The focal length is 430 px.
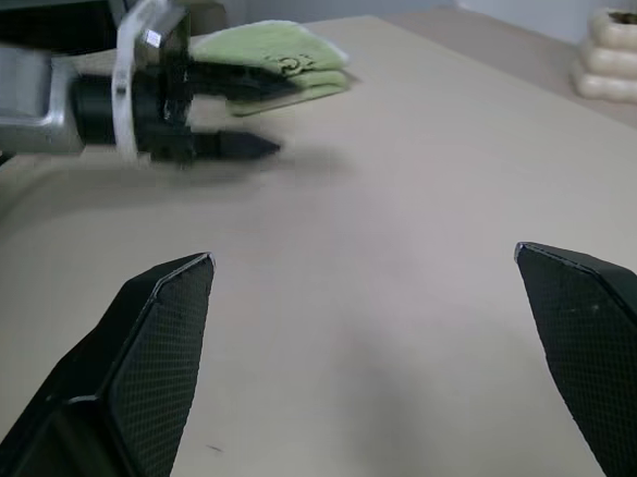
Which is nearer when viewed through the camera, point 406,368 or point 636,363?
point 636,363

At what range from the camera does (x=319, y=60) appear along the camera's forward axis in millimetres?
488

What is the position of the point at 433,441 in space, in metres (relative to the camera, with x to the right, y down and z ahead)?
(0.048, 0.084, 0.176)

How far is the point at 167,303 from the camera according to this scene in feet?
0.24

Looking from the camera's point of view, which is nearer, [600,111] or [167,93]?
[167,93]

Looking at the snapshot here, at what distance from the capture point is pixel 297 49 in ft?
1.63

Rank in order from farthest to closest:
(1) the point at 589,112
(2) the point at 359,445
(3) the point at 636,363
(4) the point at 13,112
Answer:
(1) the point at 589,112, (4) the point at 13,112, (2) the point at 359,445, (3) the point at 636,363

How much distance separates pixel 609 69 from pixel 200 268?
54.7 cm

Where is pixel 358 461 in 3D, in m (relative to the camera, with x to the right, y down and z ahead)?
(0.017, 0.093, 0.177)

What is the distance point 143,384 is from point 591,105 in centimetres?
55.6

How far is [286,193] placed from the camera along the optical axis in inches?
12.72

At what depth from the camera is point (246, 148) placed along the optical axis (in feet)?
1.07

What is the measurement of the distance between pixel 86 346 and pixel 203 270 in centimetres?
3.4

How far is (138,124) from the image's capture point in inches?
11.06

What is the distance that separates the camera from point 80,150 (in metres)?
0.29

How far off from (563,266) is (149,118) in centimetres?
26.8

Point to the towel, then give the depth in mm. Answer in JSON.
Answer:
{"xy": [276, 52], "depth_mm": 495}

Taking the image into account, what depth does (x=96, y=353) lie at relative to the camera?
6.1 centimetres
